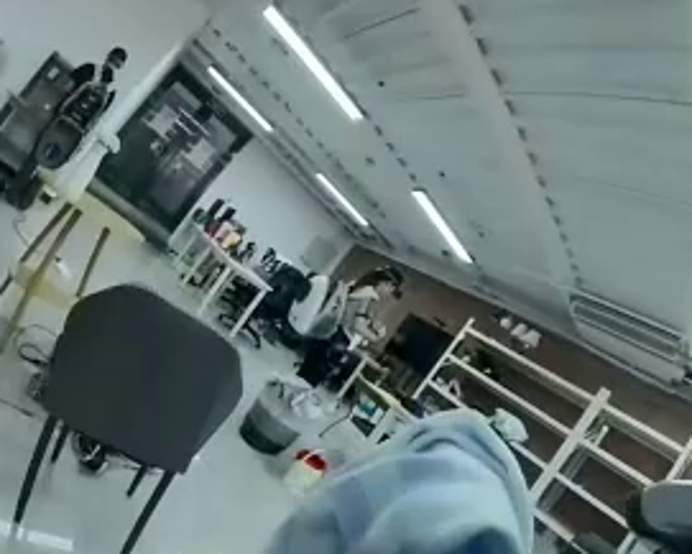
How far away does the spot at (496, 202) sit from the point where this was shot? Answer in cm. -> About 387.2 cm from the camera.
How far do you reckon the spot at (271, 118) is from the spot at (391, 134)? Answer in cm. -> That's roughly 182.9 cm.
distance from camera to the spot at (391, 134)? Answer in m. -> The camera is 4.403 m from the spot at (391, 134).
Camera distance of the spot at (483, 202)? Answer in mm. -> Its depth is about 4076 mm.
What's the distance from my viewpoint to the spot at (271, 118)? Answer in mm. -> 5354 mm.
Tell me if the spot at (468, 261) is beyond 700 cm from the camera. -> Nope
